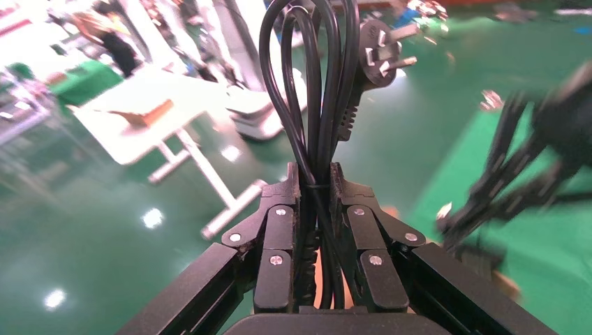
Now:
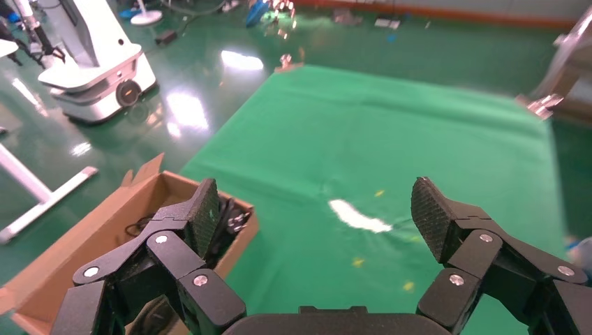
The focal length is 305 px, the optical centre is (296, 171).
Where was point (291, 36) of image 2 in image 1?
[442, 43]
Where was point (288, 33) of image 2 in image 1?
[438, 40]
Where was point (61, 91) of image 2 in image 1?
[239, 115]
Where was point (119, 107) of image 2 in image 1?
[281, 127]
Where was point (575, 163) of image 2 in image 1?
out of view
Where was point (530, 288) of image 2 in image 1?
on the gripper
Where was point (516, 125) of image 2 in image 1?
out of view
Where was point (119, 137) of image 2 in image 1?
[281, 153]
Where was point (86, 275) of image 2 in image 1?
on the gripper
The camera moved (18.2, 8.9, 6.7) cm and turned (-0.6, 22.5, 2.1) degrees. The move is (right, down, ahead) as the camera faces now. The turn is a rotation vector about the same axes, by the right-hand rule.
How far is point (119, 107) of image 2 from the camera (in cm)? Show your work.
Same point in image 1: (281, 127)
Lens distortion: small
Without the rotation = (281, 127) rotated by (0.6, -22.5, -2.1) degrees = (150, 122)
Parallax in x = 150 − 119 = 31 px
Pixels from centre = 150 − 296 = -146 px
Depth = (focal length × move right − pixels from centre × move ahead) ÷ parallax = (305 × 18.2 − (-146) × 6.7) ÷ 31 = (5551 − (-978.2)) ÷ 31 = 6529.2 ÷ 31 = 210.6 cm
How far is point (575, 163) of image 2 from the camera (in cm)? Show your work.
Same point in image 1: out of view, so can't triangulate
Estimated depth ≈ 154.7 cm
